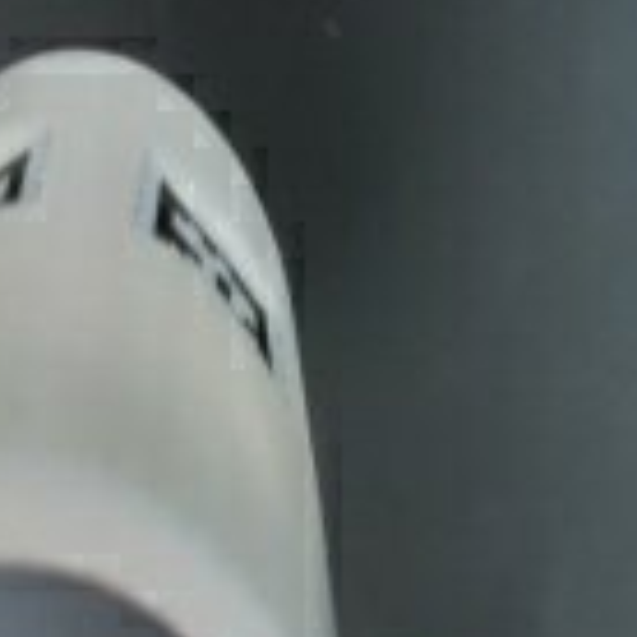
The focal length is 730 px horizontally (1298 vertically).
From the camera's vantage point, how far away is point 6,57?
0.20 metres

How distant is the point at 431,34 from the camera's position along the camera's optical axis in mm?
207

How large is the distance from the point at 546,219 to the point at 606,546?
0.196 ft

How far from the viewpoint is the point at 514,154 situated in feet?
0.70

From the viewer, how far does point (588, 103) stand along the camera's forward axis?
0.21m

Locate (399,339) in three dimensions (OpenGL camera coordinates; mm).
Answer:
(23, -3, -214)

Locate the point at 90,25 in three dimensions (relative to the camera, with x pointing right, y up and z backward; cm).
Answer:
(-6.3, 4.5, -19.7)

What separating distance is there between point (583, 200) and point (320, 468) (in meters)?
0.09

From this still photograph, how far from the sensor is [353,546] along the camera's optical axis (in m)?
0.22

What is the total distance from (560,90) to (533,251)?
2.7cm

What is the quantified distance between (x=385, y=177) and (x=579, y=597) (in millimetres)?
94

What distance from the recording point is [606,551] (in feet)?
0.74

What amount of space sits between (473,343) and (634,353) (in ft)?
0.16

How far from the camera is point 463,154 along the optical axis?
0.692 ft

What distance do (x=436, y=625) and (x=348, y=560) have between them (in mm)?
29

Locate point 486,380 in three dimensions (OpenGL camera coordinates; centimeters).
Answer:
(4.9, -1.0, -21.8)

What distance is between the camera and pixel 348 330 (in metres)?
0.21

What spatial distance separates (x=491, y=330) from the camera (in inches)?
8.52
